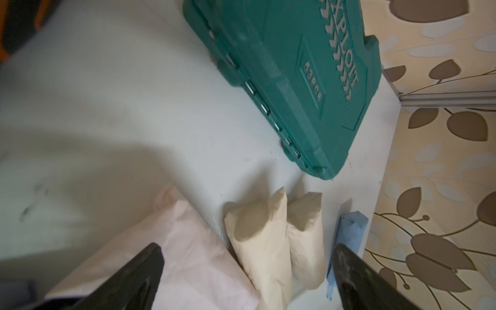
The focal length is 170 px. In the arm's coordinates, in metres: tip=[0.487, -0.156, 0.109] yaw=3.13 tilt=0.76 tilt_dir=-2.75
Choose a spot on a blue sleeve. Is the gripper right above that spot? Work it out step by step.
Blue sleeve: at (349, 233)
Spot straight below the gripper: (201, 213)
Error right in the image ≈ 0.346 m
Error up in the image ≈ -0.170 m
Image right, in the arm's axes = (cos(yaw), sin(yaw)) = (cos(3.13), sin(3.13)) = (-1.000, 0.012)
Image up, in the arm's axes = (-sin(yaw), cos(yaw)) = (-0.012, -1.000)
Move = error right * image right + error up * image up = 0.346 * (-1.000, 0.012) + (-0.170) * (-0.012, -1.000) = (-0.344, 0.174) m
New position = tip + move = (0.487, -0.156) + (-0.344, 0.174) = (0.143, 0.018) m
Length of the move = sqrt((-0.344)^2 + 0.174^2) = 0.386 m
Lined up (within 0.02 m)? 0.386 >= 0.02, so no
